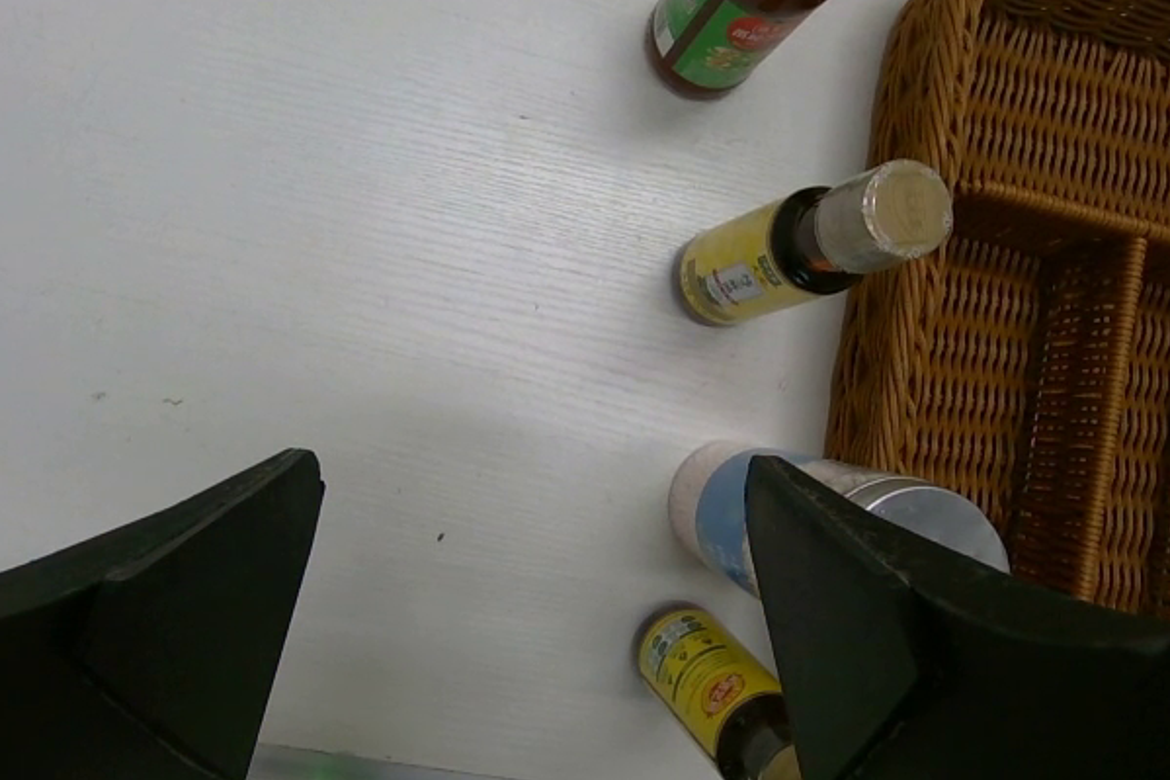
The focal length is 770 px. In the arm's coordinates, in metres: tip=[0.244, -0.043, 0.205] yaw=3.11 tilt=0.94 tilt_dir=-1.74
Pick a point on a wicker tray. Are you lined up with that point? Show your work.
Wicker tray: at (1014, 368)
Where the gripper would land if lowered straight down: (464, 439)
Offset right in the image: about 0.269 m
Offset up in the image: about 0.035 m
Image right, in the arm's axes = (cos(yaw), sin(yaw)) = (cos(3.11), sin(3.11)) = (-1.000, 0.032)
Image up, in the arm's axes = (-sin(yaw), cos(yaw)) = (-0.032, -1.000)
Move = offset right * image right + offset up * image up = 0.269 * (-1.000, 0.032) + 0.035 * (-0.032, -1.000) = (-0.270, -0.026) m
Goal = tip + move = (0.244, -0.043) + (-0.270, -0.026) = (-0.026, -0.069) m
Distance to move = sqrt((-0.270)^2 + (-0.026)^2) = 0.271 m
Lined up (within 0.02 m)? 0.271 >= 0.02, so no
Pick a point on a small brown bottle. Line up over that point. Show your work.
Small brown bottle: at (801, 249)
Where the gripper would land if lowered straight down: (464, 439)
Offset right in the image: about 0.098 m
Offset up in the image: about 0.064 m
Image right, in the arm's axes = (cos(yaw), sin(yaw)) = (cos(3.11), sin(3.11)) = (-1.000, 0.032)
Image up, in the arm's axes = (-sin(yaw), cos(yaw)) = (-0.032, -1.000)
Move = offset right * image right + offset up * image up = 0.098 * (-1.000, 0.032) + 0.064 * (-0.032, -1.000) = (-0.100, -0.061) m
Goal = tip + move = (0.244, -0.043) + (-0.100, -0.061) = (0.144, -0.104) m
Distance to move = sqrt((-0.100)^2 + (-0.061)^2) = 0.117 m
Lined up already (within 0.02 m)? 0.117 >= 0.02, so no
